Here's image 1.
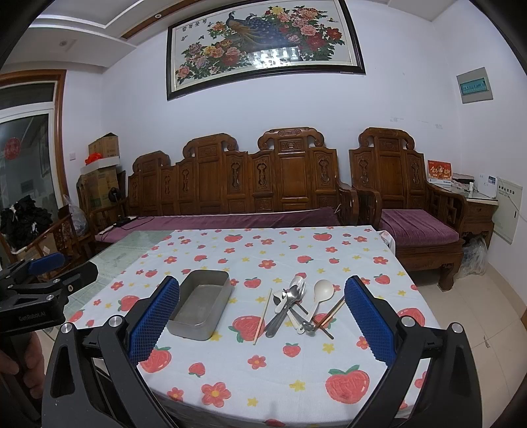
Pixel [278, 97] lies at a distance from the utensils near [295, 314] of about 62 inches.
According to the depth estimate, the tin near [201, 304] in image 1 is 19 inches from the camera.
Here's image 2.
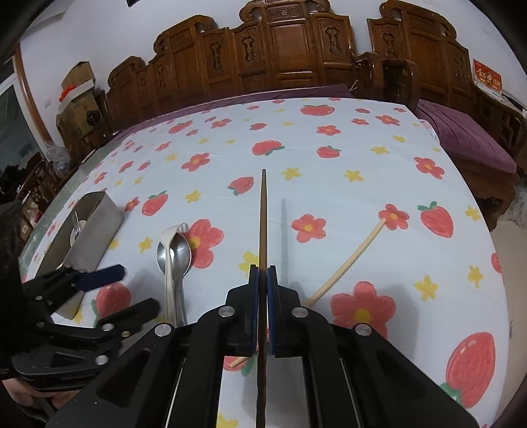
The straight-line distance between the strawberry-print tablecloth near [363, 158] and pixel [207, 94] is 49 inches.
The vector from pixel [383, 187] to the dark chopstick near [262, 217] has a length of 6 inches.
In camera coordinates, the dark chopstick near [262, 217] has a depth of 6 inches.
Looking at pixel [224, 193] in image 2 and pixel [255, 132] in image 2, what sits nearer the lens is pixel [224, 193] in image 2.
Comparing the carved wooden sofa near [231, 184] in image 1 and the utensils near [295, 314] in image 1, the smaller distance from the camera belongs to the utensils.
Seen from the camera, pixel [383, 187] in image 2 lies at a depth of 8 inches.
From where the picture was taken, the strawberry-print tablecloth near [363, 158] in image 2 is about 10 inches away.
